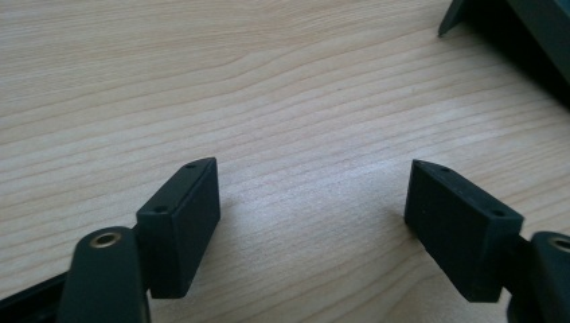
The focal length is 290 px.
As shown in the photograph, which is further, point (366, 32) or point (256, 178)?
point (366, 32)

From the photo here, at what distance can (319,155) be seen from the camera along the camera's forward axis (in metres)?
0.123

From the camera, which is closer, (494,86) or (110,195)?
(110,195)

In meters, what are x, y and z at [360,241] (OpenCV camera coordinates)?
(0.028, 0.029, 0.106)

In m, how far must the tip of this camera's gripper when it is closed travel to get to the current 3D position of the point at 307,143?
0.020

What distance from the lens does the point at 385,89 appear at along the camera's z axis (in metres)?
0.141

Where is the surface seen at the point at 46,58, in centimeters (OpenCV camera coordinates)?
(-12.2, -5.3, 14.7)

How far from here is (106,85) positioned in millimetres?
140

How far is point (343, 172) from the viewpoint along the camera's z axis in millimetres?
120

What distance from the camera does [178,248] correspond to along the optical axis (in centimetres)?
6.4

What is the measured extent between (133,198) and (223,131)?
45mm

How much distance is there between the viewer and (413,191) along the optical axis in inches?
3.54

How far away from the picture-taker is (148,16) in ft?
0.541

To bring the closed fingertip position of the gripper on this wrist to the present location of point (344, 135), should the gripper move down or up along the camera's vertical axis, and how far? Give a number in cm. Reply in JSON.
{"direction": "up", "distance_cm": 1.9}

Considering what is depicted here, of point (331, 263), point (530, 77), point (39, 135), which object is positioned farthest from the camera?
point (530, 77)

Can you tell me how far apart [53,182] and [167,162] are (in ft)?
0.147

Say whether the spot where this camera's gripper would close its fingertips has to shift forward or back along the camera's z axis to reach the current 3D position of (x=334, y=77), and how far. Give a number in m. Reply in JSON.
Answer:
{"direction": "forward", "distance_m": 0.031}

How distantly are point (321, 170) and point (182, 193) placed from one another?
0.064 m

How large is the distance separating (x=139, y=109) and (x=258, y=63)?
0.201 ft

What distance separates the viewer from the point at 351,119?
133 millimetres

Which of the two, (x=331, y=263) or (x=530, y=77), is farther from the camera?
(x=530, y=77)

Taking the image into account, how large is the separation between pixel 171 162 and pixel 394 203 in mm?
91

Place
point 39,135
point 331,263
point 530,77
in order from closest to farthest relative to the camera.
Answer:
point 331,263
point 39,135
point 530,77

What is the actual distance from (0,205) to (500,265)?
6.42 inches

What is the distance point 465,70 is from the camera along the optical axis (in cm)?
14.8

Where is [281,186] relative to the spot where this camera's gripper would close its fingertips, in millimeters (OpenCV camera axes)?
(-11, 2, 3)

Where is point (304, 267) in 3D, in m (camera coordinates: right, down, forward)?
(0.007, 0.037, 0.102)
